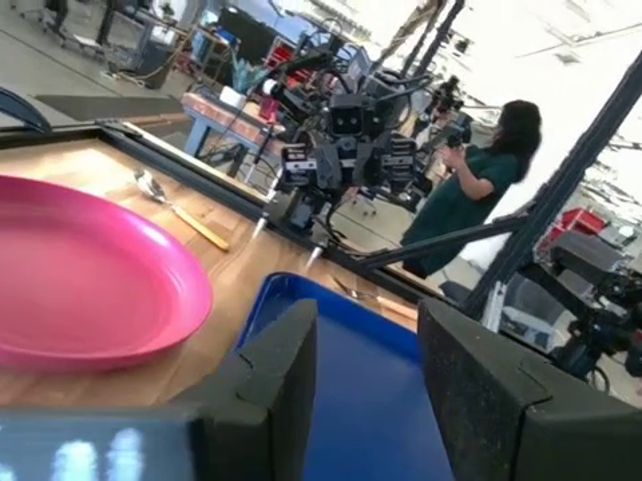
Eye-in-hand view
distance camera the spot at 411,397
1.6 feet
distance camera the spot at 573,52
14.2 feet
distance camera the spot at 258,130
6.1 feet
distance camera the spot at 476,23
15.0 feet
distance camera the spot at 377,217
12.8 feet
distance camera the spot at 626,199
13.5 feet
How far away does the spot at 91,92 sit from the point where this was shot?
13.4 feet
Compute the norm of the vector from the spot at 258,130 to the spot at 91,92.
10.0 feet
